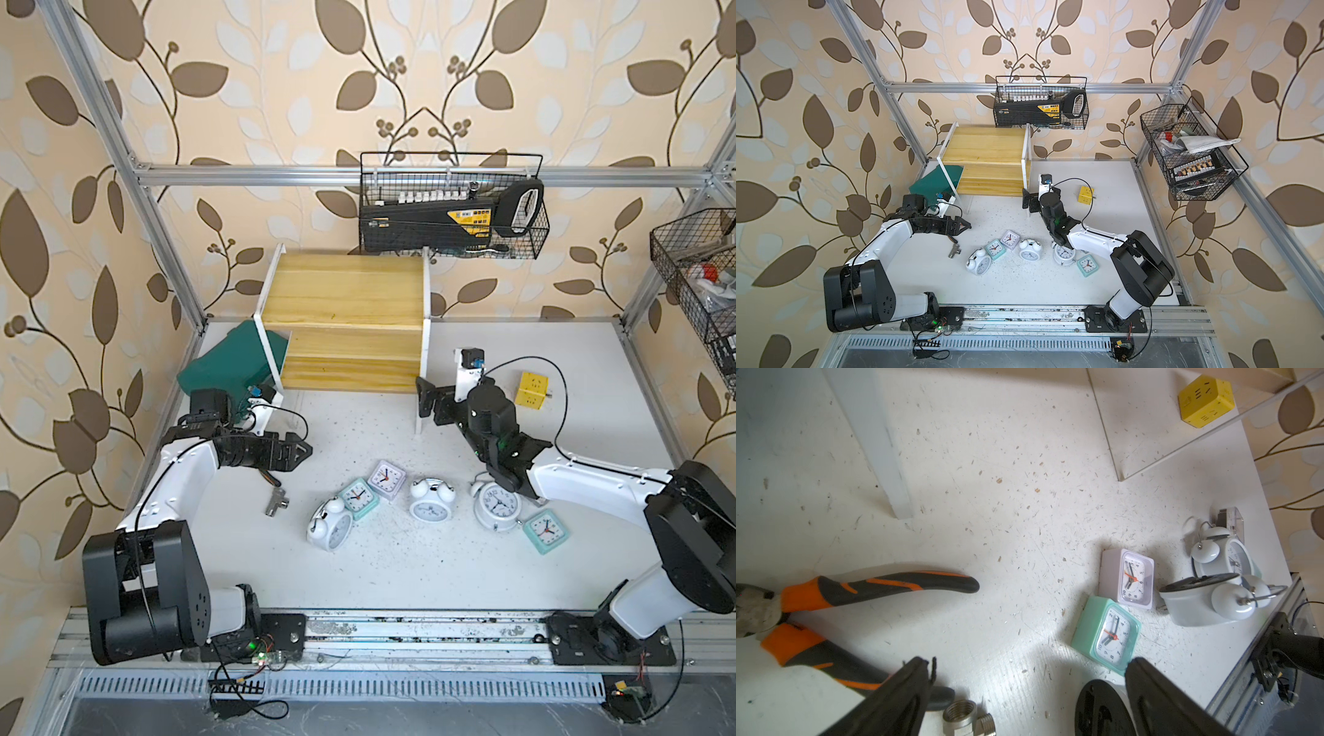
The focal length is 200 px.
* **required lateral move for the mint clock at pixel <1106, 633>:** Right
* **range to the mint clock at pixel <1106, 633>:** 0.210 m
